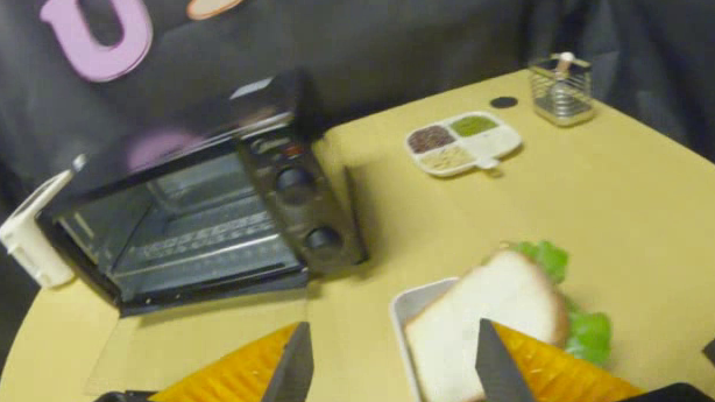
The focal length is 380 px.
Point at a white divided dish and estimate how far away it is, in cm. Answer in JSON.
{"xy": [494, 143], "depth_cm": 51.1}
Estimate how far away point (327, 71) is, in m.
0.708
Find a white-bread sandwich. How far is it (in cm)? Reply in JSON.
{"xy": [504, 293], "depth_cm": 20.2}
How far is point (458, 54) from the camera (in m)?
0.729
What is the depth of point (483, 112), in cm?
60.5
